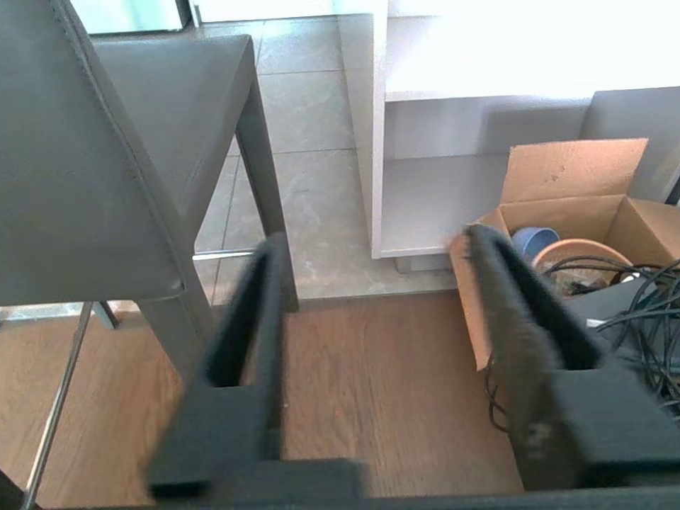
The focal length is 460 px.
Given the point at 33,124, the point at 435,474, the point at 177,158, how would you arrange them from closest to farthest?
the point at 33,124 < the point at 177,158 < the point at 435,474

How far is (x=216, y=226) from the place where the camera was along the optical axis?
3.882 ft

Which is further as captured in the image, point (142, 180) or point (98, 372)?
point (98, 372)

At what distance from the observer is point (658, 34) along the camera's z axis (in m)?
0.778

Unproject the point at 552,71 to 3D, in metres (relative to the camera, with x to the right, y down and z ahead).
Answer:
(0.326, -0.283, 0.695)

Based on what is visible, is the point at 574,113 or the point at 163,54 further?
the point at 574,113

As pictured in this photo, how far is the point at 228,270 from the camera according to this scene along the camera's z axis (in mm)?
1069

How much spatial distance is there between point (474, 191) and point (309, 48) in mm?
1270

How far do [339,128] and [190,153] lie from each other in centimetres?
114.6

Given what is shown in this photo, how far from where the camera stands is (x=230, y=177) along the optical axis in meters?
1.332

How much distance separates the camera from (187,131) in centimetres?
43.2

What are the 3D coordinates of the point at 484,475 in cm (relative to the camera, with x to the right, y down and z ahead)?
(23.5, 36.0, 73.6)

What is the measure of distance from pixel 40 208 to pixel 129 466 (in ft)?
2.166

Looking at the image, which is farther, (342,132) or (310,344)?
(342,132)

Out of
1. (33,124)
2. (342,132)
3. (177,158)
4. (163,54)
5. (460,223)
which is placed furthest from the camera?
(342,132)

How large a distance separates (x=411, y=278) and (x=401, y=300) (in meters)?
0.070

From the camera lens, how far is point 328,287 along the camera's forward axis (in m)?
1.024

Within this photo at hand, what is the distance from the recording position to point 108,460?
78.0 centimetres

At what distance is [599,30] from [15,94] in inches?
35.60

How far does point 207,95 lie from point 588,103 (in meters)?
0.951

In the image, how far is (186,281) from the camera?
32.9 cm

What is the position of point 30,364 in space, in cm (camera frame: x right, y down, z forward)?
(-60.9, 21.5, 90.4)

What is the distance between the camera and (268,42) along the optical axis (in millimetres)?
2045
